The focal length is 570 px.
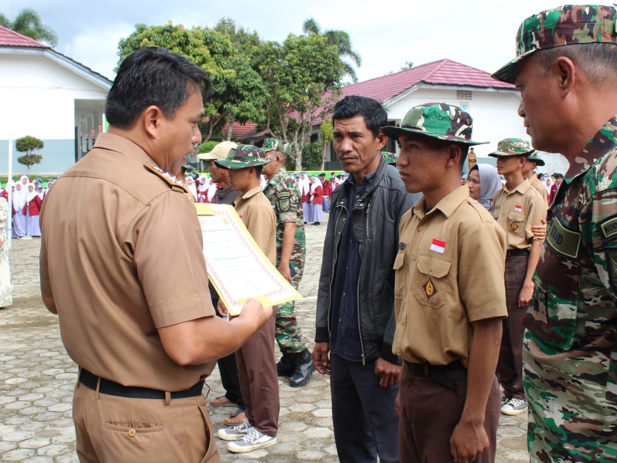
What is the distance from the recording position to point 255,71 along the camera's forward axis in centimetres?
3053

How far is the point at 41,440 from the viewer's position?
4357mm

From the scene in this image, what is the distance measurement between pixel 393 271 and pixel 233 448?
2.08m

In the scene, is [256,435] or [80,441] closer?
[80,441]

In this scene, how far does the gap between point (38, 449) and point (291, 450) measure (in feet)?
6.13

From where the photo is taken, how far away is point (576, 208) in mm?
1591

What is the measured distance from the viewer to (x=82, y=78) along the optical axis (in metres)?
23.0

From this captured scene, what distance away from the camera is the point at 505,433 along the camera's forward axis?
4410mm

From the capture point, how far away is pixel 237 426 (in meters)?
4.49

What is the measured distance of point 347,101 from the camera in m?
3.34

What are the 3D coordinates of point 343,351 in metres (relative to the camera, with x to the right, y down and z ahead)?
(0.18, 0.64, 3.03)

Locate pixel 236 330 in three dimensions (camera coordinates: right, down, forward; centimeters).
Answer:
(-23, 32, 186)

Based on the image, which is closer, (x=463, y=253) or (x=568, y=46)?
(x=568, y=46)

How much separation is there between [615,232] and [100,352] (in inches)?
59.5

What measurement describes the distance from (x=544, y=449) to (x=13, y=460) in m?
3.73

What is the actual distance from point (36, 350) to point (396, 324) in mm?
5520

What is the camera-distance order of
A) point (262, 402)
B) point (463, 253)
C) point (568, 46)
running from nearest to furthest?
1. point (568, 46)
2. point (463, 253)
3. point (262, 402)

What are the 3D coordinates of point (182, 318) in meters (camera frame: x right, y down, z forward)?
(-0.37, 0.26, 1.68)

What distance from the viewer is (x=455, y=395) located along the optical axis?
238 cm

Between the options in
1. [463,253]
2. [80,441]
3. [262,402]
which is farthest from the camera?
[262,402]

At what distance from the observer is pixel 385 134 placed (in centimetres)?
315

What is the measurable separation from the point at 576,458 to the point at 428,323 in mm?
880

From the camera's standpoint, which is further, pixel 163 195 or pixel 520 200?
pixel 520 200
